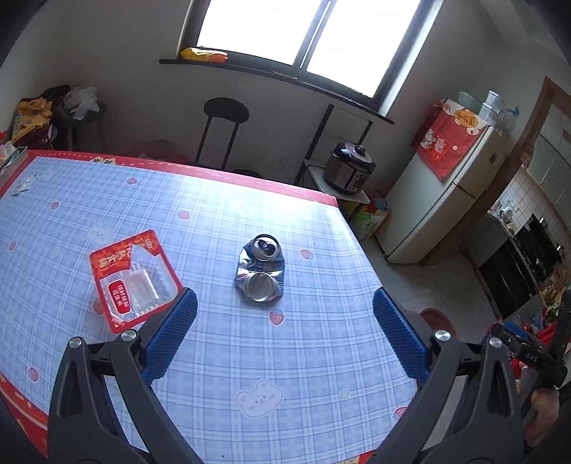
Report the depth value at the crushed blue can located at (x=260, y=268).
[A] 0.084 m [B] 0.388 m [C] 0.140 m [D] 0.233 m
[B]
